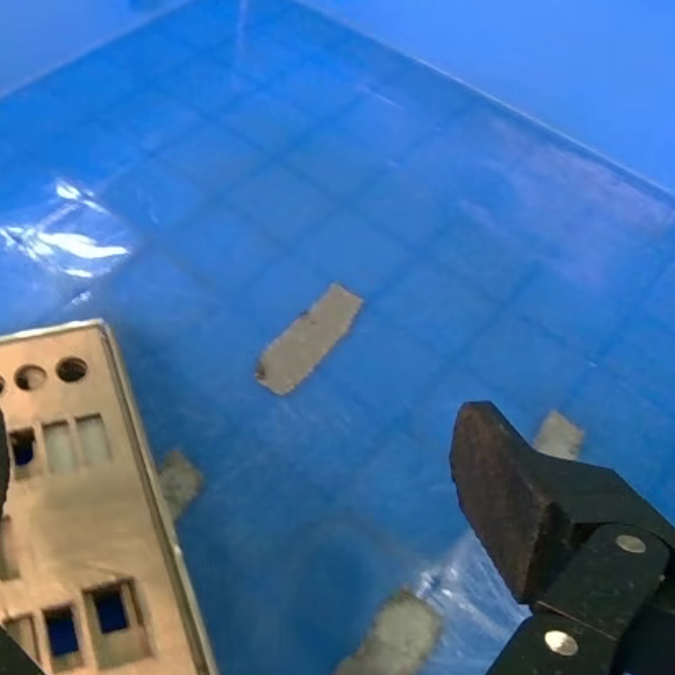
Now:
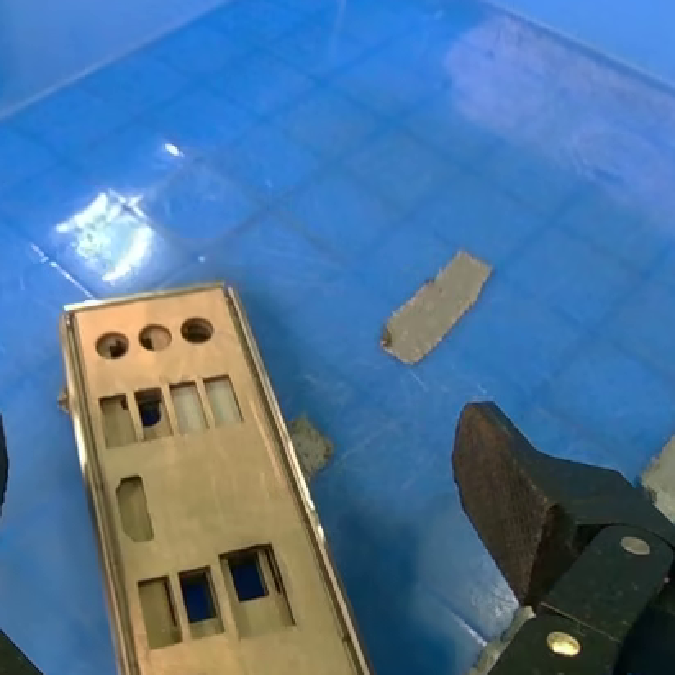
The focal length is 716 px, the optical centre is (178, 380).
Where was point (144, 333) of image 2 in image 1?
[21, 373]
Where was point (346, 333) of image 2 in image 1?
[222, 366]
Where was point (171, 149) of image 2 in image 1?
[61, 185]
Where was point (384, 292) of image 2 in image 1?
[260, 325]
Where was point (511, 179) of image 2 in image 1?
[386, 213]
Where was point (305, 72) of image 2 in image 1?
[196, 107]
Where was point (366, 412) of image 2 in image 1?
[237, 443]
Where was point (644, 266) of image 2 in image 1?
[503, 296]
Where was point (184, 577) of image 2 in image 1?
[48, 613]
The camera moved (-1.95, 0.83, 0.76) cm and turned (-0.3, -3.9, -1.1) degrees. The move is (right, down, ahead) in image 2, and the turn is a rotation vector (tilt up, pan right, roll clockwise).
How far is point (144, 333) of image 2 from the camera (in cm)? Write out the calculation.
Match in image 1: (21, 373)
Lens distortion: small
With the camera's turn undone = (21, 373) rotated by (0.3, 3.9, 1.1) degrees = (72, 367)
Shift in x = 72 - 144 = -72 px
Pixels from centre = 72 - 178 = -106 px
Depth = (focal length * move right - pixels from centre * move ahead) / shift = (716 * (-1.95) - (-106) * 0.76) / (-72) = (-1396.2 - (-80.56)) / (-72) = -1315.64 / (-72) = 18.3 cm
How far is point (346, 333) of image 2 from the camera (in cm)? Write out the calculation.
Match in image 1: (222, 366)
Lens distortion: small
With the camera's turn undone = (222, 366) rotated by (0.3, 3.9, 1.1) degrees = (272, 363)
Shift in x = 272 - 346 = -74 px
Pixels from centre = 272 - 178 = 94 px
Depth = (focal length * move right - pixels from centre * move ahead) / shift = (716 * (-1.95) - 94 * 0.76) / (-74) = (-1396.2 - 71.44) / (-74) = -1467.64 / (-74) = 19.8 cm
